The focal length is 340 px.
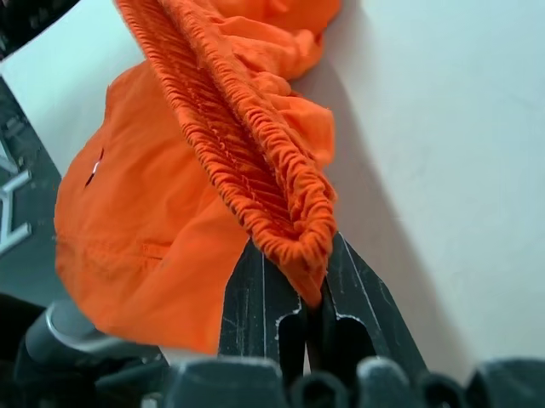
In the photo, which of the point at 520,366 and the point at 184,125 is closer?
the point at 520,366

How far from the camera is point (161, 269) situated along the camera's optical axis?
18.2 centimetres

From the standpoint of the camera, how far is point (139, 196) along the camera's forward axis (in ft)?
0.733

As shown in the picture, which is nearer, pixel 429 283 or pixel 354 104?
pixel 429 283

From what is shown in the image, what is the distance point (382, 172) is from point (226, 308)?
178 mm

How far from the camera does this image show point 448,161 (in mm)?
203

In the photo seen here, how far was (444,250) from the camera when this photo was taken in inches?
7.10

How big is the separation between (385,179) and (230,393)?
19.0cm

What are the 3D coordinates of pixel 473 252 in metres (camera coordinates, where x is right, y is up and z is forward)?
(0.107, -0.026, 0.175)

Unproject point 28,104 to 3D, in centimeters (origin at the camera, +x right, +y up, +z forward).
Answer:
(-33.5, 13.7, 46.5)

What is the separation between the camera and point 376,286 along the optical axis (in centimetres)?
6.5

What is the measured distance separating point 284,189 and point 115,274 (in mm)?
169

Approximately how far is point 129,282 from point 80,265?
5.3 cm

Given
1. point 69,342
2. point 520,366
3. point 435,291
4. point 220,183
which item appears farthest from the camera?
point 69,342

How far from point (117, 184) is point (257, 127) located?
0.181m

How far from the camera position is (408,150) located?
0.216 m

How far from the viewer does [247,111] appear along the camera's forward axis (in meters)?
0.085

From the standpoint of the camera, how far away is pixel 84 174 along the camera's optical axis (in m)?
0.264

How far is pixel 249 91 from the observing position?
90 mm

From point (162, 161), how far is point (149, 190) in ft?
0.074

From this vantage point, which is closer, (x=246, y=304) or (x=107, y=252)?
(x=246, y=304)

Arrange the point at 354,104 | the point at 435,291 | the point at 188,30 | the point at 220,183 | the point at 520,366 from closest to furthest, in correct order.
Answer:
the point at 520,366 < the point at 220,183 < the point at 188,30 < the point at 435,291 < the point at 354,104

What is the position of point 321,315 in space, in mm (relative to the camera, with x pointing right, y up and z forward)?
(10, -21, 62)
